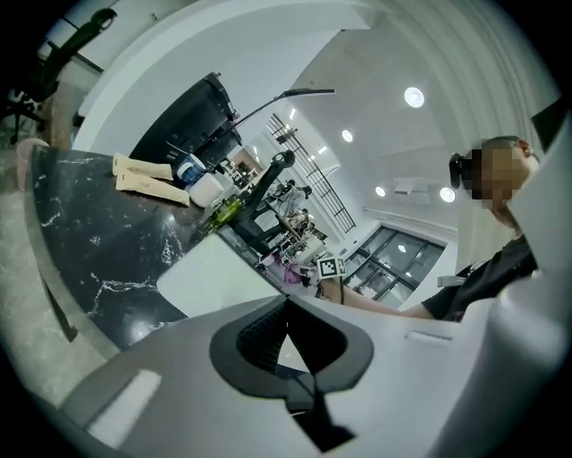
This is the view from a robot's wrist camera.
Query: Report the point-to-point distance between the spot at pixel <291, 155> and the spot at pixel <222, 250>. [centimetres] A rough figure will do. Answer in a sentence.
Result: The 3D distance between the spot at pixel <291, 155> and the spot at pixel <222, 250> comes to 97 cm.
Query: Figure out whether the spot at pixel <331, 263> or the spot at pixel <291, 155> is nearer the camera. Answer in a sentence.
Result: Of the spot at pixel <291, 155> and the spot at pixel <331, 263>, nearest the camera position is the spot at pixel <331, 263>.
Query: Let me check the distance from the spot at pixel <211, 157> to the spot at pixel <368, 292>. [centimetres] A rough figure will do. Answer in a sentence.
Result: In the real scene, the spot at pixel <211, 157> and the spot at pixel <368, 292> are separated by 578 cm, point to point.
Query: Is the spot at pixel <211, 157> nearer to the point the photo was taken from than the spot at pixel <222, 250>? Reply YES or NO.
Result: NO
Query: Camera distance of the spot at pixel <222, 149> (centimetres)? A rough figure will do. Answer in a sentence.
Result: Seen from the camera, the spot at pixel <222, 149> lies at a depth of 155 cm.
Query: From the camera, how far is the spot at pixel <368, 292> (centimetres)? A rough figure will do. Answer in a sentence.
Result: Seen from the camera, the spot at pixel <368, 292> lies at a depth of 418 cm.
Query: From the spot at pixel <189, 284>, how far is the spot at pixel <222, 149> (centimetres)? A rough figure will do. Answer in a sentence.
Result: The spot at pixel <189, 284> and the spot at pixel <222, 149> are 190 cm apart.
